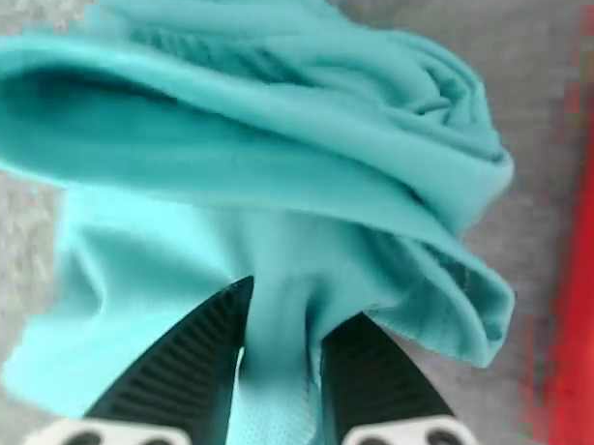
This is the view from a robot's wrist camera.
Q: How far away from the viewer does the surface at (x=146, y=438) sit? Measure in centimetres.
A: Approximately 7.3 centimetres.
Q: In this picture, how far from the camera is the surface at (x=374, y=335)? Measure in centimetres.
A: About 10.8 centimetres from the camera.
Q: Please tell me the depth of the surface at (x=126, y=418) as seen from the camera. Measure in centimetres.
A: Roughly 7.9 centimetres.
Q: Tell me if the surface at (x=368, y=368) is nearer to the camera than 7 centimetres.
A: No
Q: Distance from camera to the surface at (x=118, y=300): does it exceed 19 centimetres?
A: No
